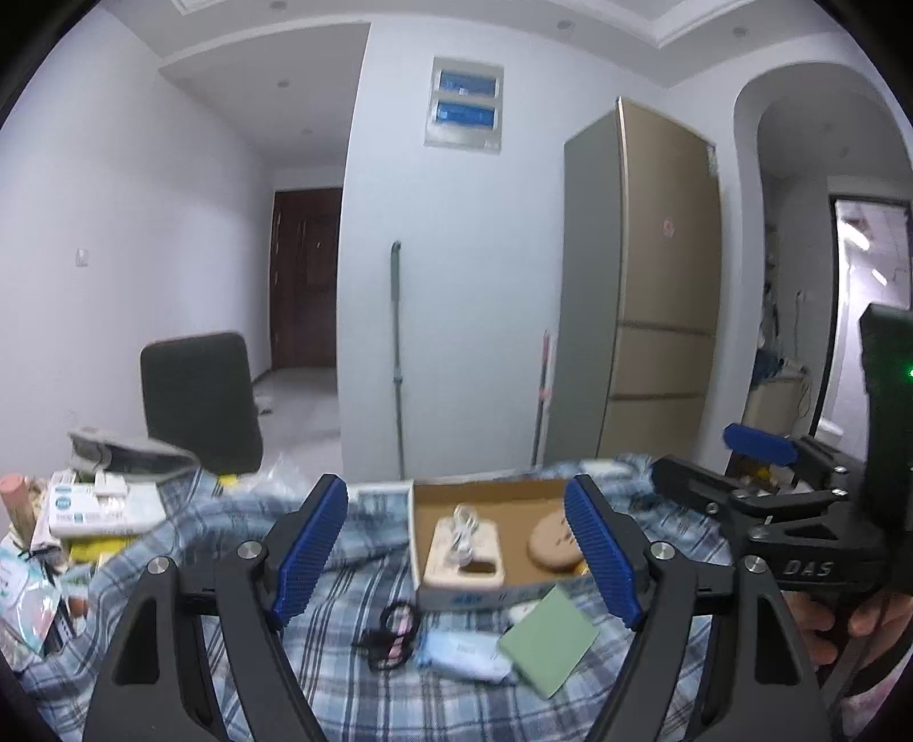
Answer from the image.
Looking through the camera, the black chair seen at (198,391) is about 0.792 metres away.
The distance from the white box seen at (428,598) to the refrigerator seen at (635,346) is 1.052 metres.
